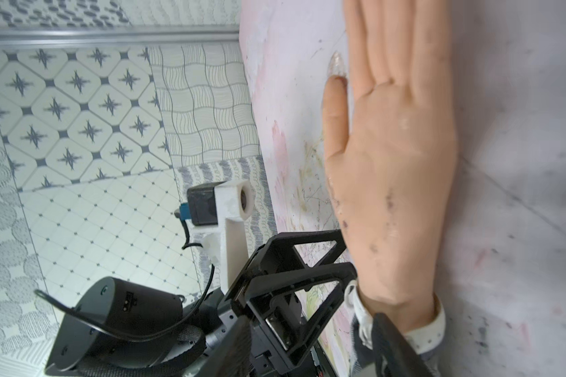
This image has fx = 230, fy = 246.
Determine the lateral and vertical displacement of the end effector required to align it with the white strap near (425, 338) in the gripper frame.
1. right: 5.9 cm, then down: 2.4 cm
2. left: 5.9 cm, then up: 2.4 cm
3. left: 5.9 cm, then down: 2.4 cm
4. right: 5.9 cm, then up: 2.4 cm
1. right: 5.9 cm, then down: 2.4 cm
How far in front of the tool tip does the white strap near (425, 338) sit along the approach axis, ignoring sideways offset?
1.2 cm
